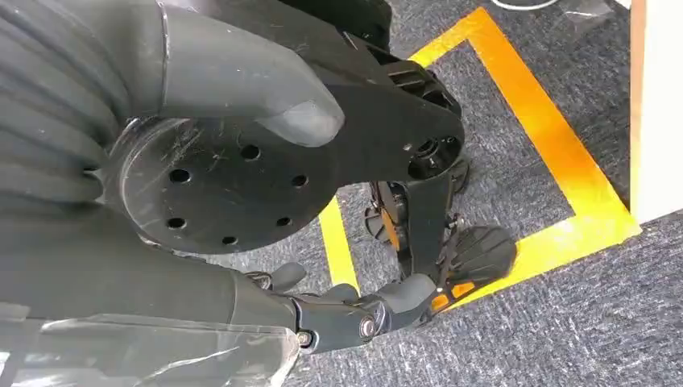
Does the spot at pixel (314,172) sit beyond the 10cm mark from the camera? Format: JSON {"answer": true}
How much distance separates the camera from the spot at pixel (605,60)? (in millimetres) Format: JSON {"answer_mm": 574}
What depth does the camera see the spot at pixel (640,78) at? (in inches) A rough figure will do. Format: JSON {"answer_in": 9}
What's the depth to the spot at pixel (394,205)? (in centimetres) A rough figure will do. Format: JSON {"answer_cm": 35}
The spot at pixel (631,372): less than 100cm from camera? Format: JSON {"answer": true}
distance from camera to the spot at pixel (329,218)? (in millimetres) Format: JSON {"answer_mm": 793}
